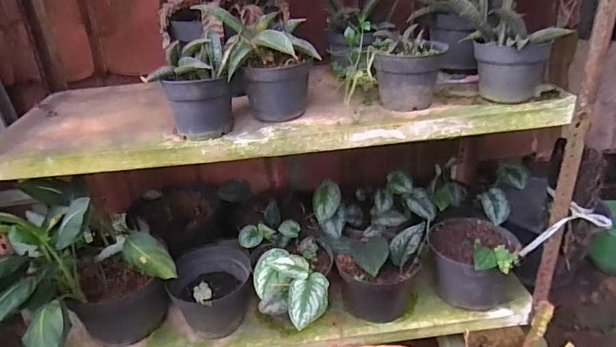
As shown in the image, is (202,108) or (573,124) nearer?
(202,108)

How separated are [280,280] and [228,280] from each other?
0.914 ft

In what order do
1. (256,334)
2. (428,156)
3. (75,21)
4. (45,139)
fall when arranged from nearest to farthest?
(45,139), (256,334), (75,21), (428,156)

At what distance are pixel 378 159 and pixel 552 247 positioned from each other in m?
0.529

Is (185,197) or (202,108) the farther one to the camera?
(185,197)

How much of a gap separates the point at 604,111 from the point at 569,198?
2.255 ft

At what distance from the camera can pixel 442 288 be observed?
0.969m

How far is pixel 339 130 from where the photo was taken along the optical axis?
69.5 cm

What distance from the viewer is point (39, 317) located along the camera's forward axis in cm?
65.8

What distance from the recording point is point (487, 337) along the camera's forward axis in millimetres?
926

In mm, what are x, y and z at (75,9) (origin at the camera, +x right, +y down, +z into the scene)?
(-572, -403, 1038)

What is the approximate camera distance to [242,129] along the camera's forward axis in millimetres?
714

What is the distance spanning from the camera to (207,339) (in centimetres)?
91.6

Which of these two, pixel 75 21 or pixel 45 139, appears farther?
pixel 75 21

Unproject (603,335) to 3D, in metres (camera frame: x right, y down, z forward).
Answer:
(0.784, 0.429, 1.207)

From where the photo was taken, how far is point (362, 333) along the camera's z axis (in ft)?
2.985

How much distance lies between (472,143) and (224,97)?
74.1cm

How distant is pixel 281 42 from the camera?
0.603 meters

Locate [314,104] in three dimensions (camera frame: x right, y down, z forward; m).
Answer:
(0.011, -0.129, 0.807)

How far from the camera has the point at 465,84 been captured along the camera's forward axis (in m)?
0.853

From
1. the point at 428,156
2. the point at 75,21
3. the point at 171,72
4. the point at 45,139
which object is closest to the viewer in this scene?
the point at 171,72

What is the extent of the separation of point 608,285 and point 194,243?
1105mm

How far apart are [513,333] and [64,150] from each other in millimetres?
912
